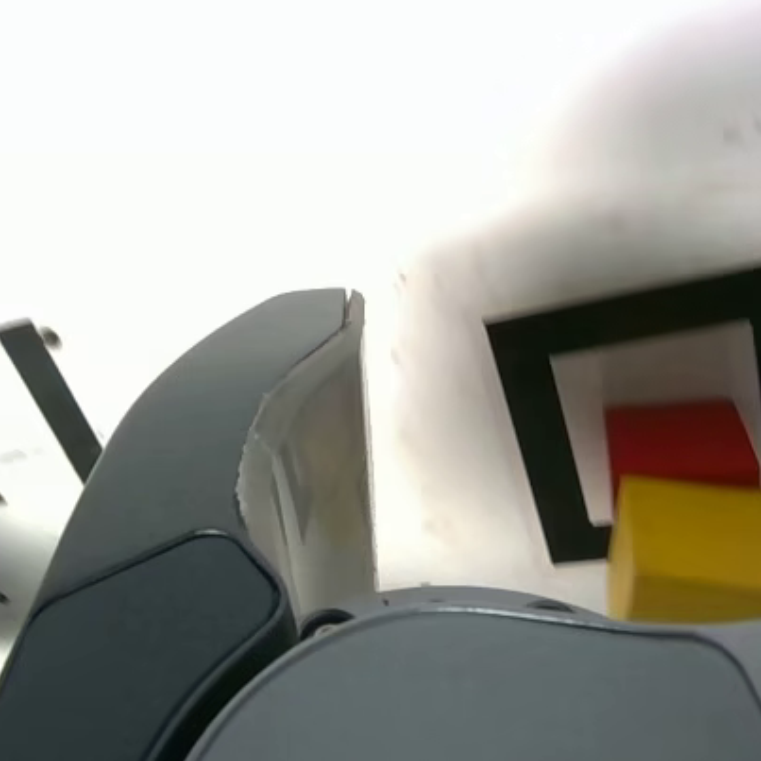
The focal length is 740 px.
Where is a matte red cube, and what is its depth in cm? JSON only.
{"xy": [682, 440], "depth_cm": 22.3}
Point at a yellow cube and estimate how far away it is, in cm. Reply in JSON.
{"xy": [703, 552], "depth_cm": 18.7}
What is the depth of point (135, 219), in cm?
25.8
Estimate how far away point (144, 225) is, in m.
0.259
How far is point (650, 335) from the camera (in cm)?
23.5
